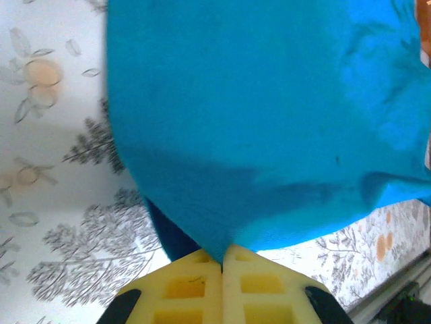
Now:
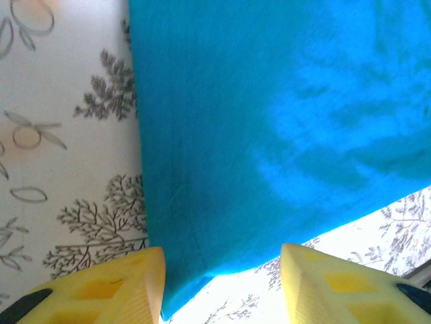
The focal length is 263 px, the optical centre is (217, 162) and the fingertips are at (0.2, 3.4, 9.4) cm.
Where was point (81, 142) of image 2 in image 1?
[66, 180]
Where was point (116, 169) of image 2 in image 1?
[92, 201]
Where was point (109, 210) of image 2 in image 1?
[84, 233]
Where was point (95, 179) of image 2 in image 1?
[75, 208]
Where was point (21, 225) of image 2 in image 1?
[14, 244]
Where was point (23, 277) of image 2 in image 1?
[10, 290]
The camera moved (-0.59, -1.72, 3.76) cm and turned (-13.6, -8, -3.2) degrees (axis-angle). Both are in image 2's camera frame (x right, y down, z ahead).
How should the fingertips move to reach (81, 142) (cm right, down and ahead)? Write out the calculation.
Same point in image 1: (66, 180)
Lens distortion: small
Without the rotation = (66, 180) rotated by (13.6, 8, 3.2) degrees = (111, 111)
Shift in y = 111 − 142 = -31 px
Pixels from centre = 111 − 162 = -51 px
Depth = (focal length × move down − pixels from centre × move ahead) / shift = (263 × (-1.72) − (-51) × 3.76) / (-31) = (-452.36 − (-191.76)) / (-31) = -260.6 / (-31) = 8.4 cm
Right of the camera = (x − centre x) × depth / focal length = (81 − 217) × 8.4 / 263 = -4.3 cm
Down from the camera = (y − centre y) × depth / focal length = (142 − 162) × 8.4 / 263 = -0.6 cm
From the fingertips = (right, down, depth) − fingertips = (-4.3, -0.6, 8.4) − (0.2, 3.4, 9.4) = (-4.5, -4.0, -1.0) cm
Would closing now pinch that exact spot? no
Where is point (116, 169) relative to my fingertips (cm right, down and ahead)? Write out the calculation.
Same point in image 1: (92, 201)
Lens distortion: small
Without the rotation = (92, 201) rotated by (13.6, 8, 3.2) degrees = (135, 132)
Shift in y = 132 − 169 = -37 px
Pixels from centre = 132 − 162 = -30 px
Depth = (focal length × move down − pixels from centre × move ahead) / shift = (263 × (-1.72) − (-30) × 3.76) / (-37) = (-452.36 − (-112.8)) / (-37) = -339.56 / (-37) = 9.2 cm
Right of the camera = (x − centre x) × depth / focal length = (116 − 217) × 9.2 / 263 = -3.5 cm
Down from the camera = (y − centre y) × depth / focal length = (169 − 162) × 9.2 / 263 = 0.2 cm
From the fingertips = (right, down, depth) − fingertips = (-3.5, 0.2, 9.2) − (0.2, 3.4, 9.4) = (-3.7, -3.2, -0.2) cm
Would closing now pinch that exact spot? no
